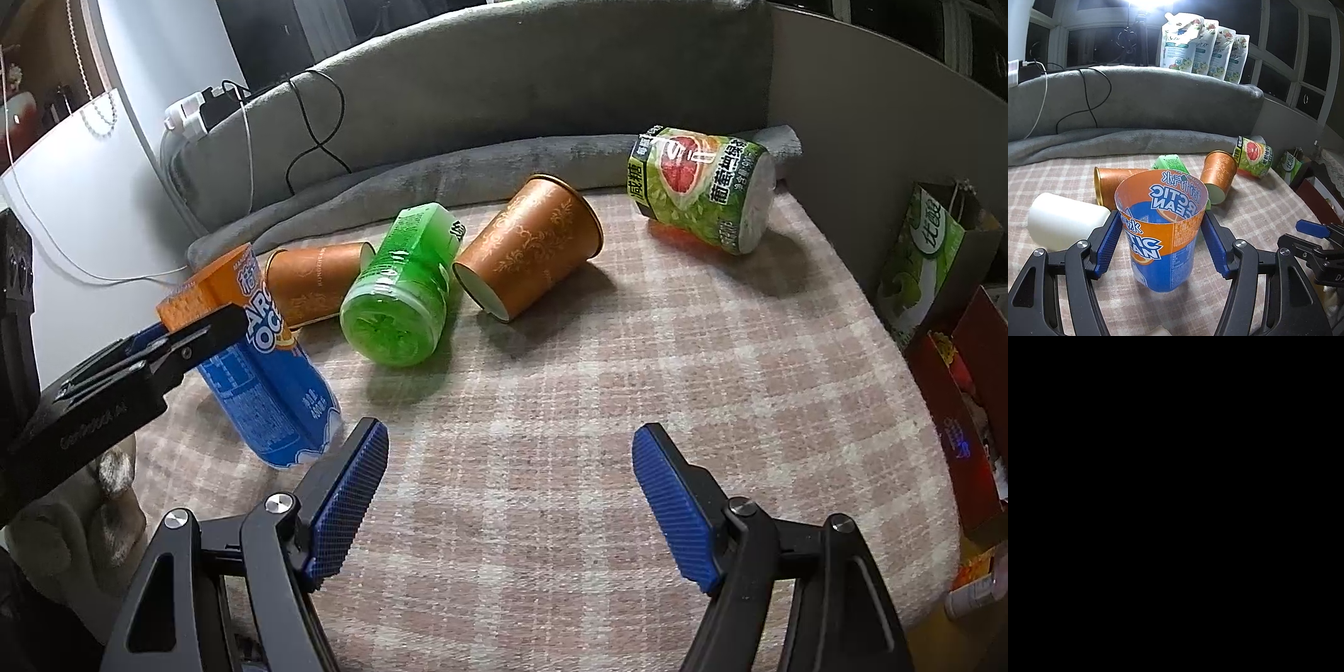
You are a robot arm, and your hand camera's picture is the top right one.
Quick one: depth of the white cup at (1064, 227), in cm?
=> 12.4 cm.
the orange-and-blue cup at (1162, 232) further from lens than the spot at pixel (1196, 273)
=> No.
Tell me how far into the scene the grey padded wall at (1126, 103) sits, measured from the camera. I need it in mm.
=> 329 mm.
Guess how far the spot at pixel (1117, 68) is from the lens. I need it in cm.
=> 28.4 cm.
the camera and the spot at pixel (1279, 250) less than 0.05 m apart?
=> No.
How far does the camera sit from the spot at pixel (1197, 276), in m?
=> 0.167 m.
